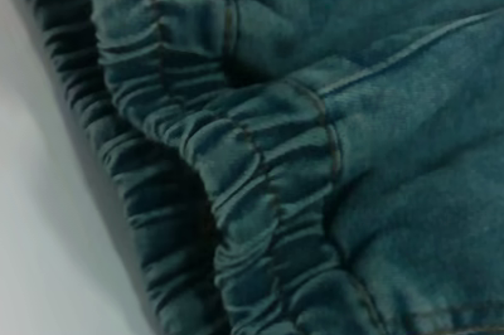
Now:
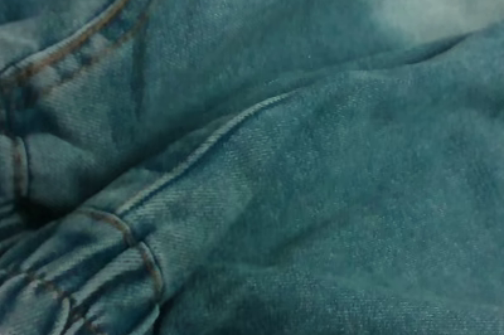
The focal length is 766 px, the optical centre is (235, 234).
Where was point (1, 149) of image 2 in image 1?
[217, 6]
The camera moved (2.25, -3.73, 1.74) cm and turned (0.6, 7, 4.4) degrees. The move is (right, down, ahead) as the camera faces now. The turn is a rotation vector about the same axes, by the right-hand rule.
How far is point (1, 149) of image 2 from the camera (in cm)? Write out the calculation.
Same point in image 1: (217, 6)
Lens distortion: small
Corrected for the turn = (217, 6) rotated by (-0.6, -7, -4.4) degrees = (106, 18)
Shift in y = 18 - 149 = -131 px
Pixels from centre = 18 - 234 = -216 px
Depth = (focal length × move down - pixels from centre × move ahead) / shift = (766 × (-3.73) - (-216) × 1.74) / (-131) = (-2857.18 - (-375.84)) / (-131) = -2481.34 / (-131) = 18.9 cm
